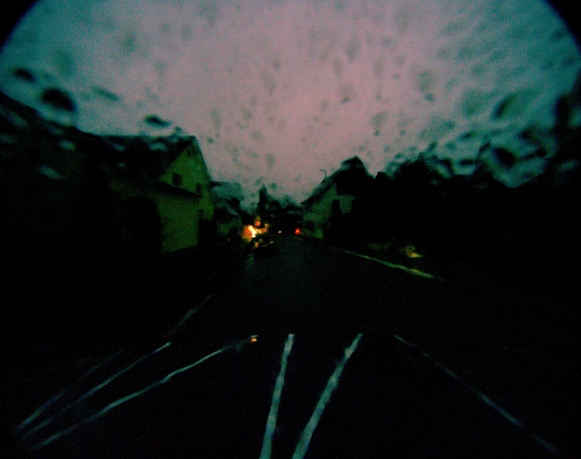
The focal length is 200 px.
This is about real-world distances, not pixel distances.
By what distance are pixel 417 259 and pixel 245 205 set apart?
37009mm

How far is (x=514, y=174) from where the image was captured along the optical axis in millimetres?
5601

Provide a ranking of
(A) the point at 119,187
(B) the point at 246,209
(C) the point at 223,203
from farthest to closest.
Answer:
1. (B) the point at 246,209
2. (C) the point at 223,203
3. (A) the point at 119,187

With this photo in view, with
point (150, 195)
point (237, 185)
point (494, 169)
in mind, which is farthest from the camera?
point (237, 185)

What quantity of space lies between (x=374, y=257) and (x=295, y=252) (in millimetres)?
5372

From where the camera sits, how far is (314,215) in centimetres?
3029

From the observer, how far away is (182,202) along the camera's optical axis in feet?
37.0

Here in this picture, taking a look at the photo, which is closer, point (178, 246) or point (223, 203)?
point (178, 246)

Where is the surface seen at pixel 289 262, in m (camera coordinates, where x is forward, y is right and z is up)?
(10.67, -0.09, -1.60)

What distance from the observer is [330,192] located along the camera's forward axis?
83.1 feet

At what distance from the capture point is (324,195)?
25338 millimetres

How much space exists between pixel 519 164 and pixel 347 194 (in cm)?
2023

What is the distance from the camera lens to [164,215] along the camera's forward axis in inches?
375

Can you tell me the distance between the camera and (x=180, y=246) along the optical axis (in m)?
11.1

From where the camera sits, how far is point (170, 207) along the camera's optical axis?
395 inches

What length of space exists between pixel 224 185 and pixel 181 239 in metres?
25.9

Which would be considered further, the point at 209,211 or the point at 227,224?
the point at 227,224

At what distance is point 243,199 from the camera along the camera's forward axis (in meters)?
34.1

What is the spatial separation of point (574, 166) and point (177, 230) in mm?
18599

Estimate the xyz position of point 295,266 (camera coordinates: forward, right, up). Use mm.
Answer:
(9584, 180, -1618)

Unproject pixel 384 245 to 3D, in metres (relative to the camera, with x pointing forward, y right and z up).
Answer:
(12.17, 5.52, -0.80)

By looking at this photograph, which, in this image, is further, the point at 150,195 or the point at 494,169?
the point at 494,169

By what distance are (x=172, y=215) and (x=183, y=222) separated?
1237 mm
